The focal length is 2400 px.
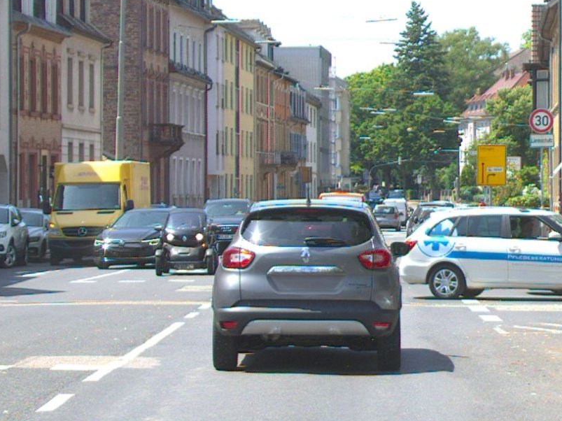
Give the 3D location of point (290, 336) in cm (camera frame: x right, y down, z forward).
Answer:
(8, 110, 2122)

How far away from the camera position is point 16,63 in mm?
76537

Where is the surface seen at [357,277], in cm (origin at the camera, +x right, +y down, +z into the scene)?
(68, 59, 2128)

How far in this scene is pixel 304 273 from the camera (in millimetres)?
21278

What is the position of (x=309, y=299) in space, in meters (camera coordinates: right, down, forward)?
(0.25, 0.79, 21.27)

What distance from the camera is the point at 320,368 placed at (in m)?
22.5

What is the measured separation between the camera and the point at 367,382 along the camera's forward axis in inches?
821

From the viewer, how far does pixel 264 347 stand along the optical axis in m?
21.9

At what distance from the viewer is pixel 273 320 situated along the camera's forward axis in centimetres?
2127

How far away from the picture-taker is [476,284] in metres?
39.1

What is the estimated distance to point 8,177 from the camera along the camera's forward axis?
77.9 meters

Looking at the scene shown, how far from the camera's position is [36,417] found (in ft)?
56.7
